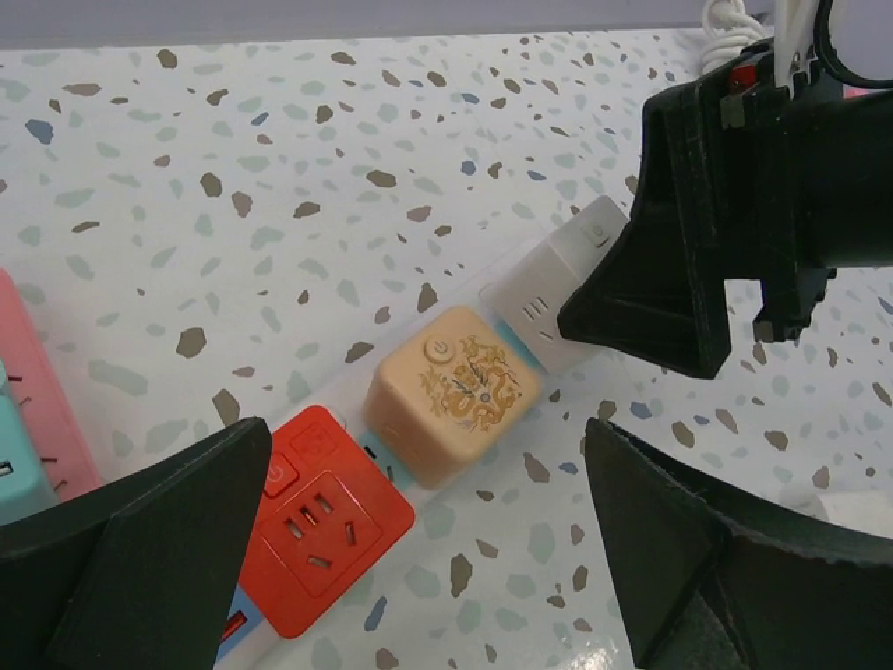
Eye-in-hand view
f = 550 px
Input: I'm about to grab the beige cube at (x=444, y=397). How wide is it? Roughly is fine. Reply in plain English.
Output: The beige cube at (x=444, y=397) is roughly 7 cm across.
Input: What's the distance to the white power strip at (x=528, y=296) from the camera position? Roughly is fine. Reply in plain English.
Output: The distance from the camera to the white power strip at (x=528, y=296) is 26 cm.
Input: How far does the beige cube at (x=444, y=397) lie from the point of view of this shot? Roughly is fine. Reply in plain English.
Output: The beige cube at (x=444, y=397) appears at a camera distance of 22 cm.
